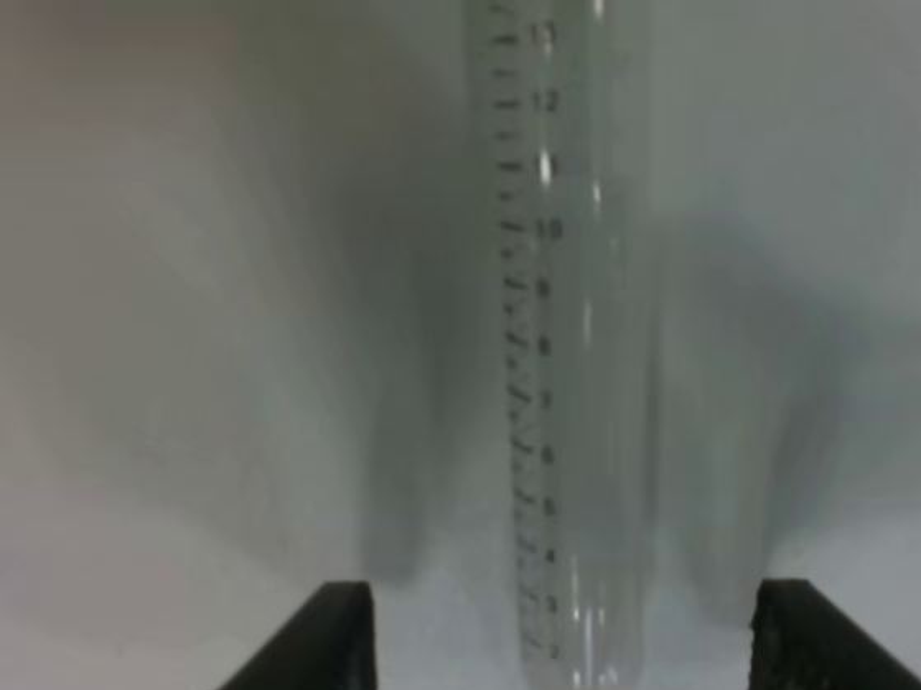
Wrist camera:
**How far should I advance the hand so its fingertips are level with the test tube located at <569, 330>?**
22 millimetres

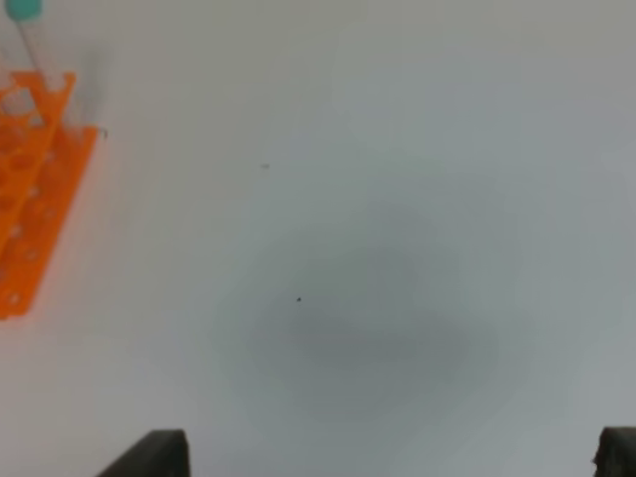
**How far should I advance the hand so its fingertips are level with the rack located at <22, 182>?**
351 millimetres

